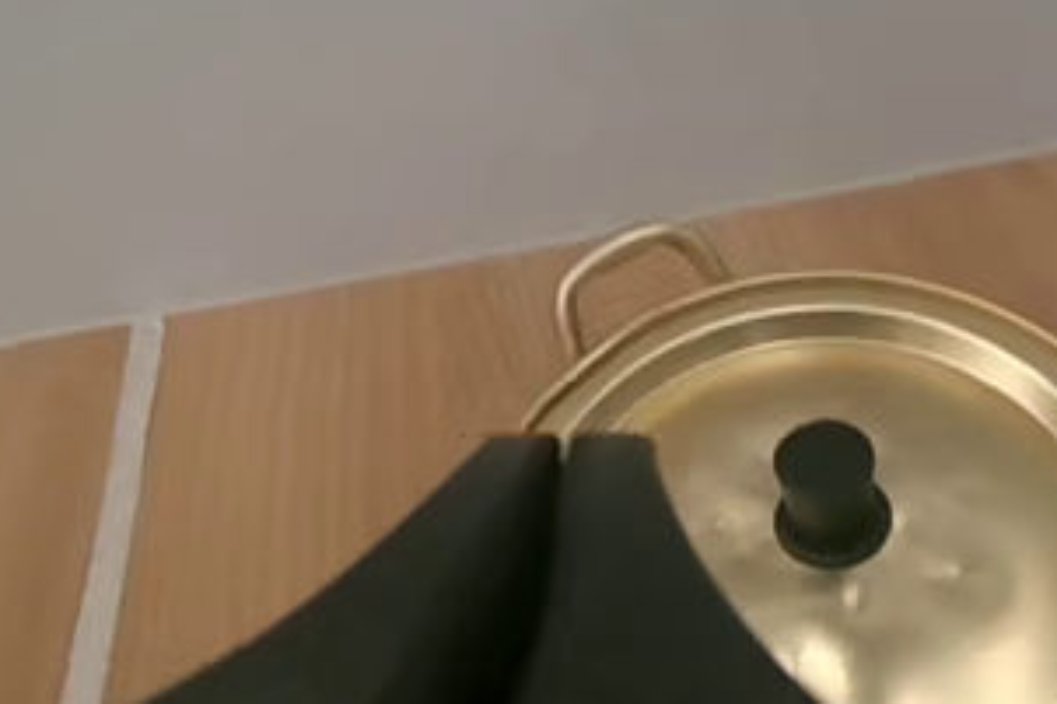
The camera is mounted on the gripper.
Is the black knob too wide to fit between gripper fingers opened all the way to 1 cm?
yes
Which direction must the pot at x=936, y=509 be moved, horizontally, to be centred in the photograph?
left
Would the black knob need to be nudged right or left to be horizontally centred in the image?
left
